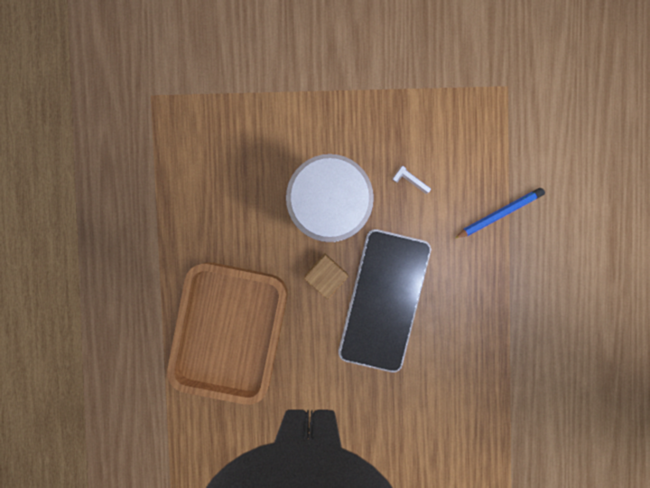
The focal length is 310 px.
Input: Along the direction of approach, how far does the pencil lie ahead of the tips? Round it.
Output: ~21 cm
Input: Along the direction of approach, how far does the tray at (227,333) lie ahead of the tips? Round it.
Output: ~21 cm
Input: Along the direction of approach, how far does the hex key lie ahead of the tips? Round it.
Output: ~21 cm
